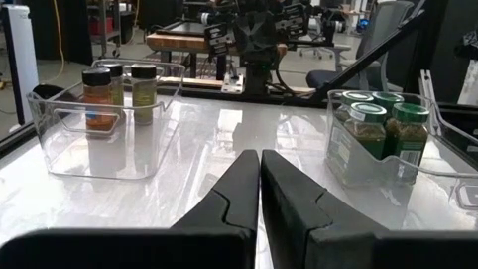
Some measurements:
to get centred horizontally in the frame, the round green lid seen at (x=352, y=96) needs to go left.
For it to be horizontally centred in the picture, the green-lidded herb jar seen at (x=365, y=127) would have to travel to the left.
